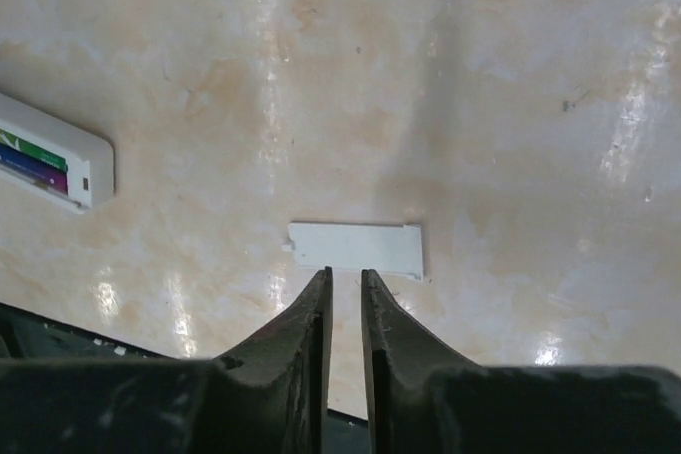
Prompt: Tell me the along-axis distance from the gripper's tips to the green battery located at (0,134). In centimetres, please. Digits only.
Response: 8.1

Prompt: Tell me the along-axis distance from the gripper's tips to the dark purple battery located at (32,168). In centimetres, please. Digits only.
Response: 7.1

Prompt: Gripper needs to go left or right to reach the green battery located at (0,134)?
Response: left

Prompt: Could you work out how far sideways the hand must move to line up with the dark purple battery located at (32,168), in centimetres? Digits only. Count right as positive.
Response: -15.3

